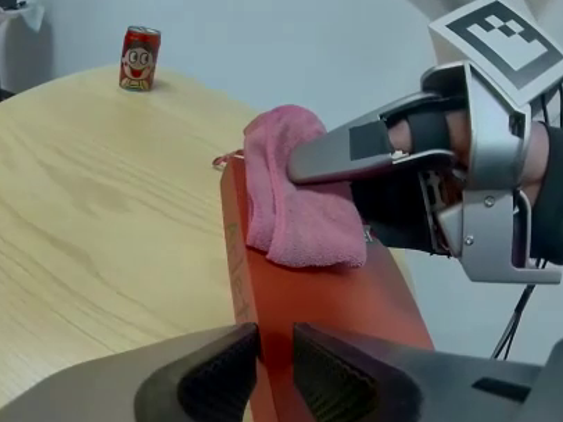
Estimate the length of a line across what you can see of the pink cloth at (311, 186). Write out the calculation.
Real size: about 7.2 cm
Edge pixels: (247, 193), (347, 183)
Apparent size = sqrt((347 - 247)^2 + (193 - 183)^2) = 100 px
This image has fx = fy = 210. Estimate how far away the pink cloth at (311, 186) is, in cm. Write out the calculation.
Distance = focal length * real size / apparent size = 210 * 7.2 / 100 = 15.1 cm
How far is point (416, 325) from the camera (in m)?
0.15
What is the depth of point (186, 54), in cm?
74.4
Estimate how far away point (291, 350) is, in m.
0.11
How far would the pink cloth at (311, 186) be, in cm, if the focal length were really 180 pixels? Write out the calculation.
Distance = focal length * real size / apparent size = 180 * 7.2 / 100 = 13.0 cm
